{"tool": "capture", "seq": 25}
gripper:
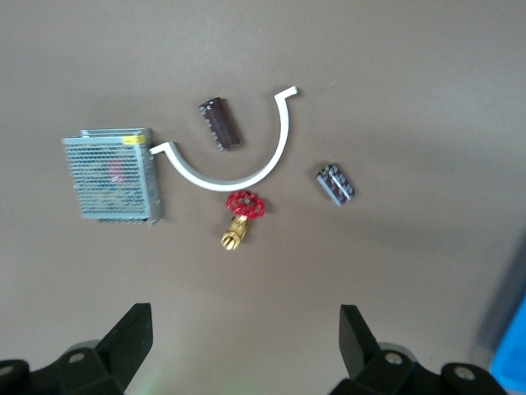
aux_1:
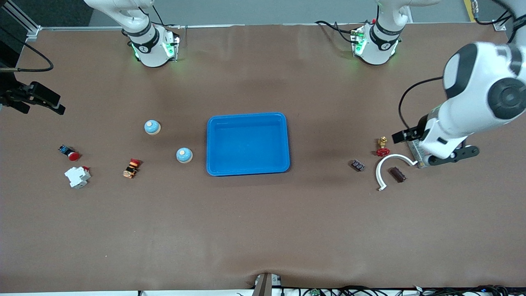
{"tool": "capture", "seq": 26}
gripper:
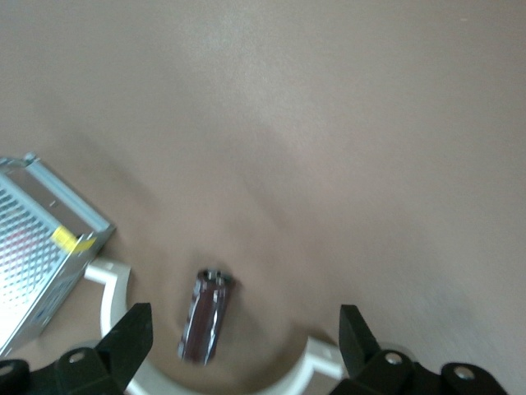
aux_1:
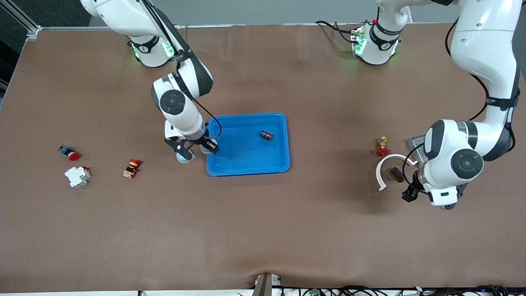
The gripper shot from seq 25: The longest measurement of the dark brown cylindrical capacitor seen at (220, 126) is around 0.063 m.
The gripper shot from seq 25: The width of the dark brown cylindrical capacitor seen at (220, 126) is 0.027 m.
